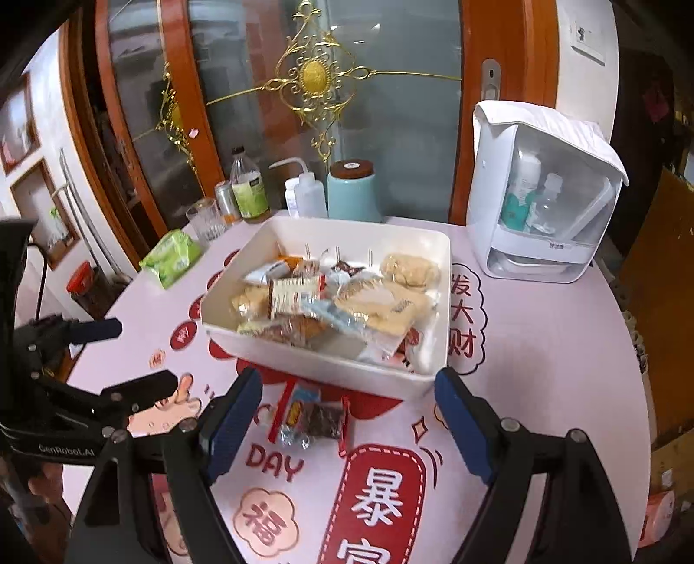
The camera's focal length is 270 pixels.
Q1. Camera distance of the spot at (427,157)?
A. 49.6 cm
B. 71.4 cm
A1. A. 49.6 cm

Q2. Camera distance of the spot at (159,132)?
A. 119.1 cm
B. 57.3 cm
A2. B. 57.3 cm

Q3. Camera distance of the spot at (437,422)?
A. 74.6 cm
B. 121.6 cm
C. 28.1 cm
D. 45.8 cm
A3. C. 28.1 cm

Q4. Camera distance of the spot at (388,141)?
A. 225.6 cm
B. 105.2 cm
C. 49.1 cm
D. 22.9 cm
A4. C. 49.1 cm

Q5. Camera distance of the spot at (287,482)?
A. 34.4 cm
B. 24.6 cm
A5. B. 24.6 cm

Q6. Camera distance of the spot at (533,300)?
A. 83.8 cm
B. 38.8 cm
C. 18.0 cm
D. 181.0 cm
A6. B. 38.8 cm

